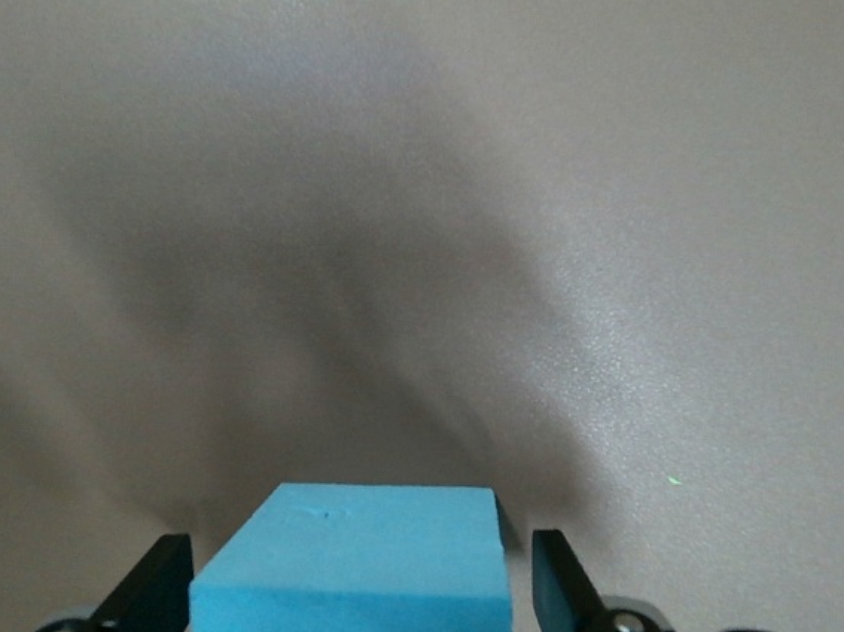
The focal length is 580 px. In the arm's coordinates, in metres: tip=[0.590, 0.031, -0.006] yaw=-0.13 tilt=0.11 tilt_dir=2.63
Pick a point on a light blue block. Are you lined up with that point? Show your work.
Light blue block: pixel (353, 573)
Spot straight below the gripper: (364, 538)
Gap right in the image ≈ 0.007 m
Gap up in the image ≈ 0.017 m, after correcting for the viewing angle (in raw pixels, the point is below the landing spot)
Image right, in the arm's axes = (cos(yaw), sin(yaw)) = (cos(-0.13), sin(-0.13)) = (0.992, -0.130)
Image up, in the arm's axes = (-sin(yaw), cos(yaw)) = (0.130, 0.992)
Move = gap right × image right + gap up × image up = 0.007 × (0.992, -0.130) + 0.017 × (0.130, 0.992) = (0.009, 0.016) m
New position = tip + move = (0.590, 0.031) + (0.009, 0.016) = (0.599, 0.047) m
Distance to move = √(0.009² + 0.016²) = 0.018 m
Lined up (within 0.02 m)? 0.018 < 0.02, so yes
